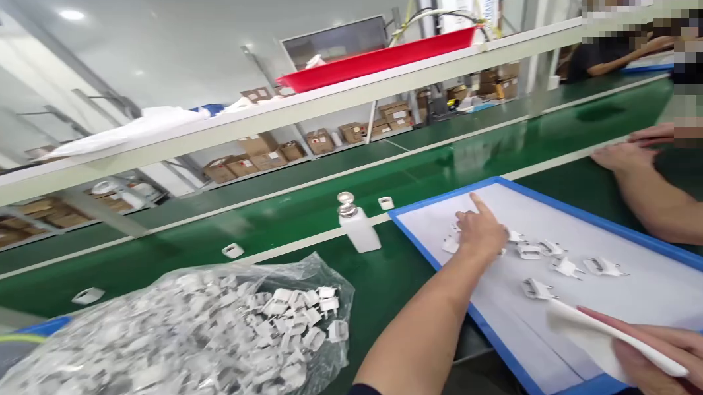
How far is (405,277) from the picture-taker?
465 mm

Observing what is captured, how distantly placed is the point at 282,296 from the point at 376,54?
0.658 metres

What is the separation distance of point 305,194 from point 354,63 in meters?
0.674

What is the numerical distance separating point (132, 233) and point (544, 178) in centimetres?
180.8

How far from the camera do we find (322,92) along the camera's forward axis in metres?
0.380

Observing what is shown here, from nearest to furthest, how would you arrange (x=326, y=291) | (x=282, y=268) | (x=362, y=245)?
(x=282, y=268) → (x=326, y=291) → (x=362, y=245)

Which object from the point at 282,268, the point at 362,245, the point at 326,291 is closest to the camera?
the point at 282,268

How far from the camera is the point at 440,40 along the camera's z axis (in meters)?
0.361

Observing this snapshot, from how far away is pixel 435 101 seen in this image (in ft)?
4.513

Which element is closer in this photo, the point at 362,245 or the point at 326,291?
the point at 326,291

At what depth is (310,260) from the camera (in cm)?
40.4

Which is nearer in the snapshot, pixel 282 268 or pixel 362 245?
pixel 282 268

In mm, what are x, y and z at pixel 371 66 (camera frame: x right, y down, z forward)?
(38, -334, 364)

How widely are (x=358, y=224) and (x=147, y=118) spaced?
49.9cm

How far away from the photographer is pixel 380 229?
555 mm

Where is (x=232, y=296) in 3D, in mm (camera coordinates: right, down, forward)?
(-248, 271, 470)

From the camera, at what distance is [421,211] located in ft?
1.826

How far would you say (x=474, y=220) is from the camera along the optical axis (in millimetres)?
383

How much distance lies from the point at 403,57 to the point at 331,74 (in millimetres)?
148

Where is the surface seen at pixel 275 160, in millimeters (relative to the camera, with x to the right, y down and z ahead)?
(-1126, -729, 3066)

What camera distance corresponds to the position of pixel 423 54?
0.365 metres

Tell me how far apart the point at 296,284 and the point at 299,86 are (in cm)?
54.1
